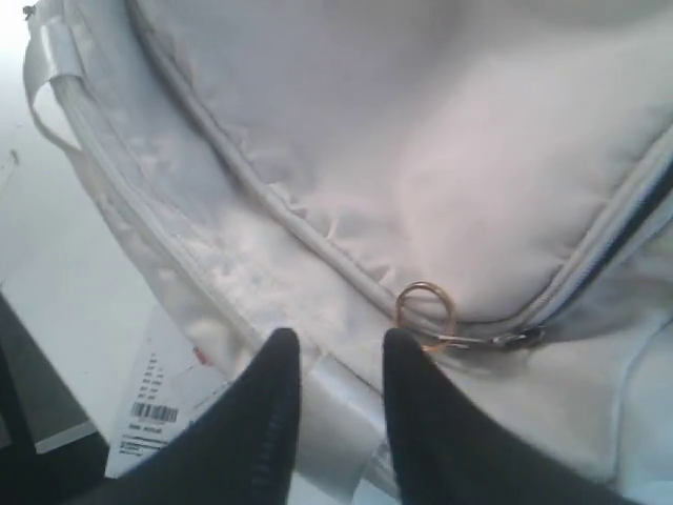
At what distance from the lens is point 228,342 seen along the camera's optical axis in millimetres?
233

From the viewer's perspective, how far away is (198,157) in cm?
29.4

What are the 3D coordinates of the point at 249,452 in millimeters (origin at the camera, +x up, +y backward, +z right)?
(-30, -71, -12)

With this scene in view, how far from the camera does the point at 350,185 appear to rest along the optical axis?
0.297 meters

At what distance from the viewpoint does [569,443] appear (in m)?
0.179

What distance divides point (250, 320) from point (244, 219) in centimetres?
6.9

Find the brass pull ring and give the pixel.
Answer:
(423, 309)

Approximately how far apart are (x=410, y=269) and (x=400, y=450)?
152 millimetres

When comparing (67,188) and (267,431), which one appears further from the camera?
(67,188)

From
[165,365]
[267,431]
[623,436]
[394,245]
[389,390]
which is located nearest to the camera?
[267,431]

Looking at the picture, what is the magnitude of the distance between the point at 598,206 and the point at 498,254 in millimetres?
42

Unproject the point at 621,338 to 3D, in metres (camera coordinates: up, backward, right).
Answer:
(-0.038, -0.185, 0.101)

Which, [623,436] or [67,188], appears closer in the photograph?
[623,436]

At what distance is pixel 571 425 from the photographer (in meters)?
0.181

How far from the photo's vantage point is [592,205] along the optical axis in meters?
0.202

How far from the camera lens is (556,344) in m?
0.198

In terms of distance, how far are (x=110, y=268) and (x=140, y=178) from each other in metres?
0.151

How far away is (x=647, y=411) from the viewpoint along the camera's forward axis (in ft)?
0.563
